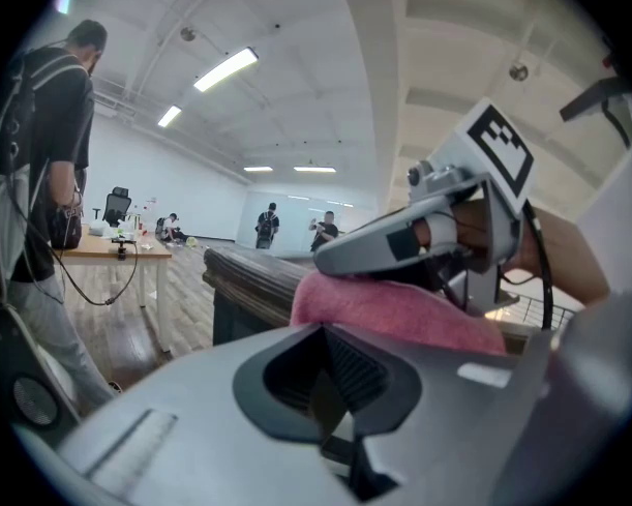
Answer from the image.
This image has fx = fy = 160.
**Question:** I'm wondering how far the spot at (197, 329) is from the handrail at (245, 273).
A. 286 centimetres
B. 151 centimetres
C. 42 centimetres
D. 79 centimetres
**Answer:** B. 151 centimetres

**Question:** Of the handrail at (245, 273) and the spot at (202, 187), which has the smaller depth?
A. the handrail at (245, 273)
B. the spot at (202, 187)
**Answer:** A. the handrail at (245, 273)

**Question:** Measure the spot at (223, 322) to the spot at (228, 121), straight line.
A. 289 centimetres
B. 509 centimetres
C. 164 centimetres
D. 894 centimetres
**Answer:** B. 509 centimetres

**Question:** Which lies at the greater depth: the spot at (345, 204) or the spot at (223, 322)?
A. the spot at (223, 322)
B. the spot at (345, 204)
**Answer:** B. the spot at (345, 204)

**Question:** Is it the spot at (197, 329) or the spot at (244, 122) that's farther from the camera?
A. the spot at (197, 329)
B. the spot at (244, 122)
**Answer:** B. the spot at (244, 122)

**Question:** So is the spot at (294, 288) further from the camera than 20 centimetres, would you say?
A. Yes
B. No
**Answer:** B. No

